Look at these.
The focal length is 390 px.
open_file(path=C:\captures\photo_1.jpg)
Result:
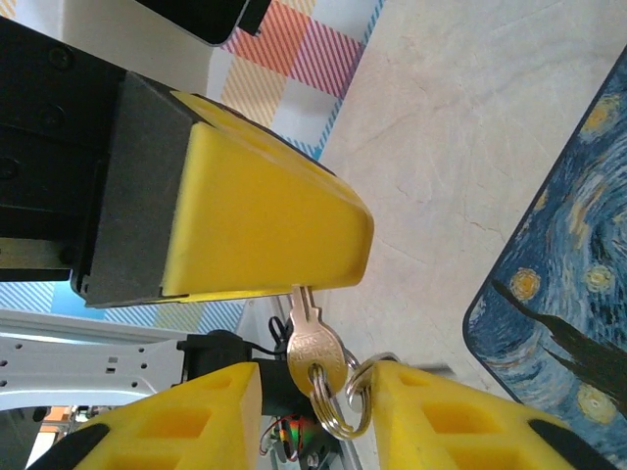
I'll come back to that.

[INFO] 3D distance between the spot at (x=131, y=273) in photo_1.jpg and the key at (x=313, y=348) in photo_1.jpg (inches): 1.7
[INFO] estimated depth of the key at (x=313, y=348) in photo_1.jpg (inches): 3.5
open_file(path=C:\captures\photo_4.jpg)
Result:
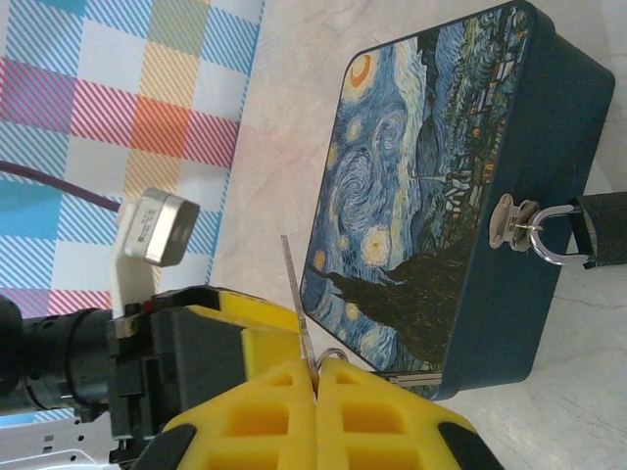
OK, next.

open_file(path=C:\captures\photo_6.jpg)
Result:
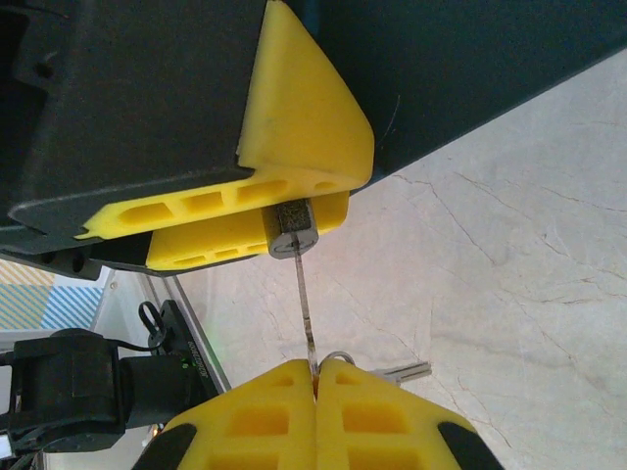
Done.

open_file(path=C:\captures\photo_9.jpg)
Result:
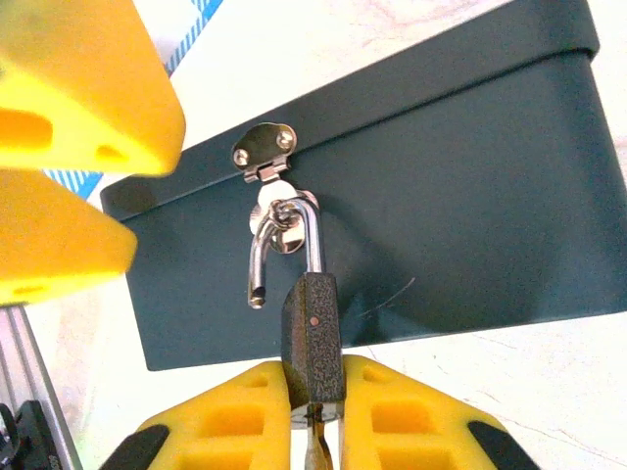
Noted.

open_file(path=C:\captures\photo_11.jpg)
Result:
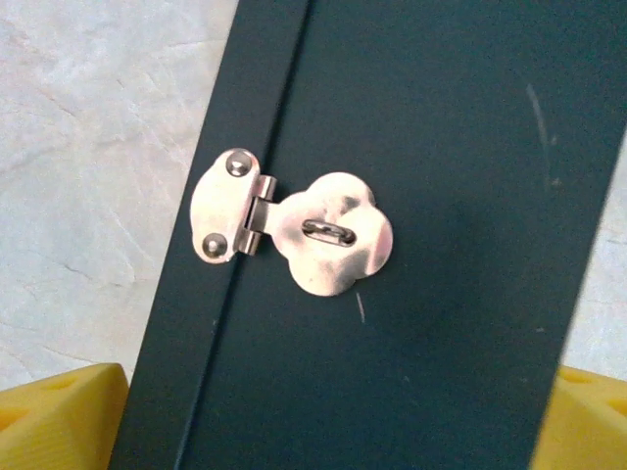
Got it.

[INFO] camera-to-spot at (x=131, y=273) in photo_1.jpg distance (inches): 3.3
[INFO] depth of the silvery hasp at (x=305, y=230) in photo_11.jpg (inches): 3.1
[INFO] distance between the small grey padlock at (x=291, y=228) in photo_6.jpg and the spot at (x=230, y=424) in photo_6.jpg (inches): 1.7
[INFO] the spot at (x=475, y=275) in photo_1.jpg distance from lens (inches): 10.8
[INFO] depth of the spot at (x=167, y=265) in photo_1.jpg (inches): 3.0
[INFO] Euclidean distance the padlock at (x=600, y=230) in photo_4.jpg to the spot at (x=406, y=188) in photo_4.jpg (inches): 3.2
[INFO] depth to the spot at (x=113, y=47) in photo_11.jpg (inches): 9.9
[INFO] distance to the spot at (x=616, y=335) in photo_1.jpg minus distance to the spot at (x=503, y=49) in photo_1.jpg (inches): -6.9
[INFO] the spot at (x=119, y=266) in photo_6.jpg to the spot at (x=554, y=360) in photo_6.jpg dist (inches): 7.0
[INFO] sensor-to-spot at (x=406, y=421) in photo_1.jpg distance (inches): 2.5
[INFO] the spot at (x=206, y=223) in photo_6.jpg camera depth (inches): 4.4
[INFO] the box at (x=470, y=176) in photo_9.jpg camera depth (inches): 3.6
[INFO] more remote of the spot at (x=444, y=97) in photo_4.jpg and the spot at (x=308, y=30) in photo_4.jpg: spot at (x=308, y=30) in photo_4.jpg
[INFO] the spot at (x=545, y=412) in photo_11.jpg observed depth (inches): 2.8
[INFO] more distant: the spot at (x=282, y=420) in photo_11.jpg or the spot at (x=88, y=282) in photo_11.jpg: spot at (x=88, y=282) in photo_11.jpg
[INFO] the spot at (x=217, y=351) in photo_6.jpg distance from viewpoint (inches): 14.4
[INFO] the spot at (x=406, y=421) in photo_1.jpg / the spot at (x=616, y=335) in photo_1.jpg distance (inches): 4.0
